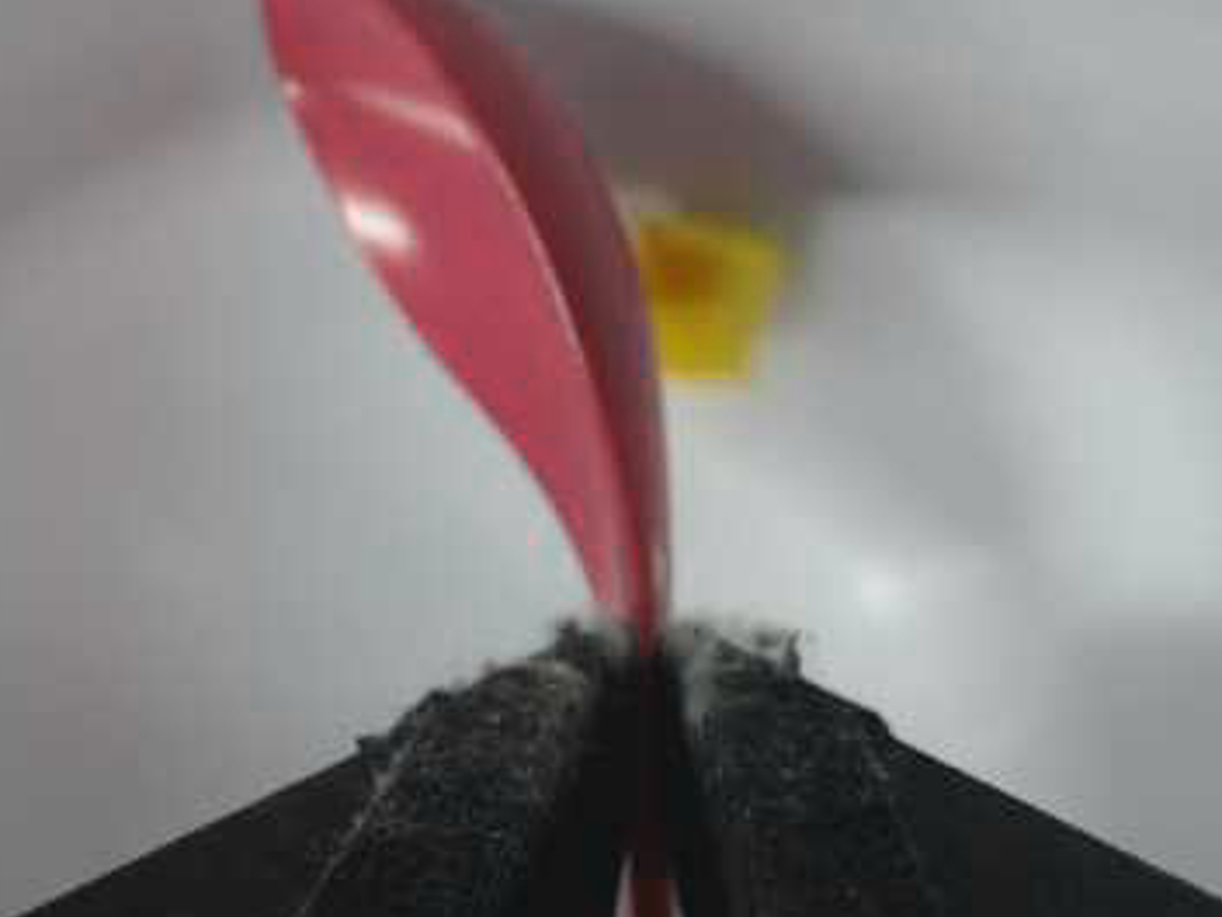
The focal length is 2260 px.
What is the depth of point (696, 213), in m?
0.225
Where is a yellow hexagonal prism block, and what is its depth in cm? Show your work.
Pixel: (702, 290)
Edges: (710, 218), (725, 380)
Size in the image = sqrt((725 - 710)^2 + (380 - 218)^2) = 163 px
True size ≈ 1.6 cm
Depth = focal length * true size / size in the image = 2260 * 1.6 / 163 = 22.2 cm
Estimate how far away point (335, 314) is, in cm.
22.8
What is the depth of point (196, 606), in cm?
22.6
